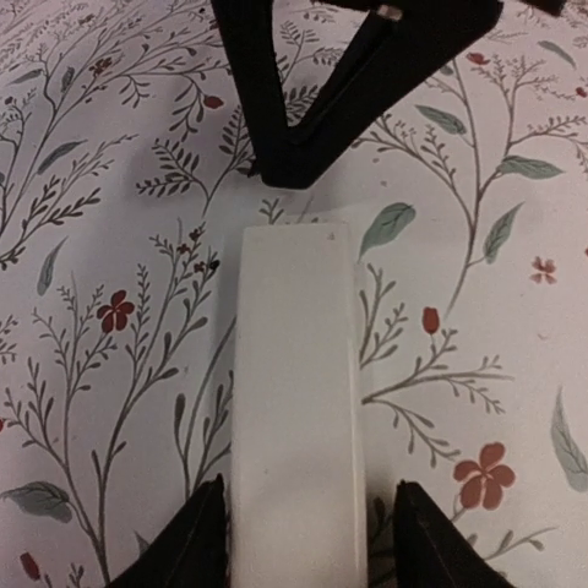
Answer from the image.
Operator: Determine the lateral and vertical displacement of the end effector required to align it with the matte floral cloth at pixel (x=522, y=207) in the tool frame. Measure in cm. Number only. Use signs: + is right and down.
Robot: +7.6, -5.5
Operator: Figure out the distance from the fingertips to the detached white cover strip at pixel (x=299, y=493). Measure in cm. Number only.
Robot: 1.9
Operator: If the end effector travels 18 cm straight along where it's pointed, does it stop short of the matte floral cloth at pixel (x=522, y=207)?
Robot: no
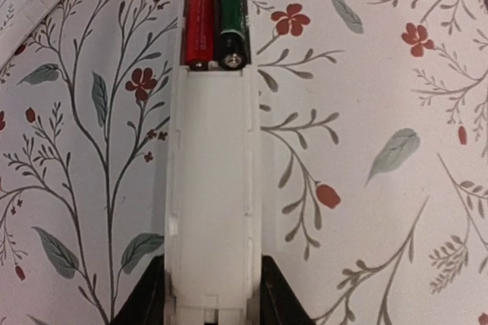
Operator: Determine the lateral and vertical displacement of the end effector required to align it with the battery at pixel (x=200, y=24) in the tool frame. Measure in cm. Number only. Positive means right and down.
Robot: -0.4, -7.4
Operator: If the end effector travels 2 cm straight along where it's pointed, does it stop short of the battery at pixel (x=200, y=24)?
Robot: yes
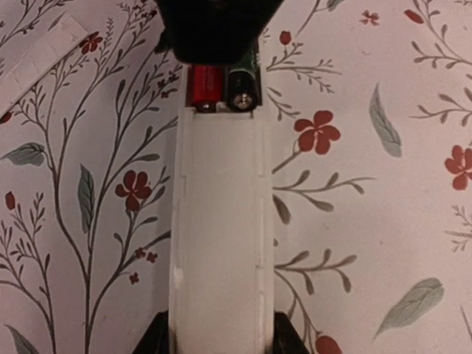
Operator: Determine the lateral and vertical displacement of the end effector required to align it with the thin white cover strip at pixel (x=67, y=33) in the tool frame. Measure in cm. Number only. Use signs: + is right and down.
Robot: -8.4, -8.7
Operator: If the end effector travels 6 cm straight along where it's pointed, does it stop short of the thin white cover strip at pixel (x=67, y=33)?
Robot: yes
